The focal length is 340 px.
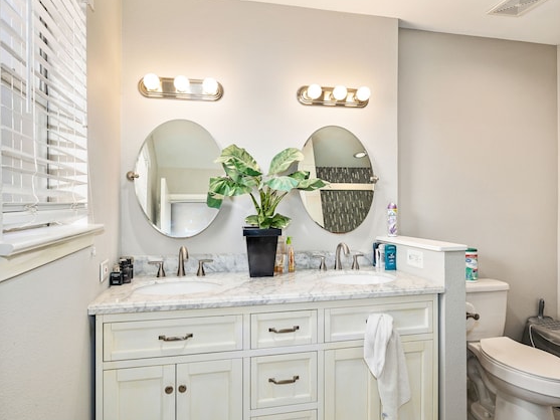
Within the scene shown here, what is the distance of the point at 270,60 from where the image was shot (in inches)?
87.5

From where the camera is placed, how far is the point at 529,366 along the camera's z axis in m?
1.85

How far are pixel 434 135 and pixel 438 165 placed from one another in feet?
0.75

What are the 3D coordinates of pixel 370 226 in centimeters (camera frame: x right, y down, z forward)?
(63, 12, 239)

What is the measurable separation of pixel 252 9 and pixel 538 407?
9.22ft

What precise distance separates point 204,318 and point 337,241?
3.66 ft

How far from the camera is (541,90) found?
2.80 m

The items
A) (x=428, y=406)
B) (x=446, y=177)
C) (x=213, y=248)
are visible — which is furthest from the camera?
(x=446, y=177)

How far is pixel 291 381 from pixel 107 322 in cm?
86

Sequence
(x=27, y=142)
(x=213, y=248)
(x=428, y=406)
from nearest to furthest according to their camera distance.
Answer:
(x=27, y=142), (x=428, y=406), (x=213, y=248)

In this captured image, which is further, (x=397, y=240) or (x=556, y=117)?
(x=556, y=117)

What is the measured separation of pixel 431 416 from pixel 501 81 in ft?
8.08

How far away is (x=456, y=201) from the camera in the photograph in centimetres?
262

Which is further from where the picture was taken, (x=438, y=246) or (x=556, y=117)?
(x=556, y=117)

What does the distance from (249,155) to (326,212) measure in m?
0.65

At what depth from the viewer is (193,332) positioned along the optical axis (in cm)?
151

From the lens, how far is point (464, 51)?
2648 millimetres

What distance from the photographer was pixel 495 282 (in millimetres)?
2351

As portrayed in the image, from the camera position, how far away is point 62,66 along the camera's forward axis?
1161 millimetres

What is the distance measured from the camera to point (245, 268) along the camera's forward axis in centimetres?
215

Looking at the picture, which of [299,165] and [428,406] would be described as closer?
[428,406]

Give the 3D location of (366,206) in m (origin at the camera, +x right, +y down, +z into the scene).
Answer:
(0.59, -0.02, 2.37)

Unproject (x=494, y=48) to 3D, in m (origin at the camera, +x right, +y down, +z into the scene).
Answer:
(1.67, -1.26, 2.71)
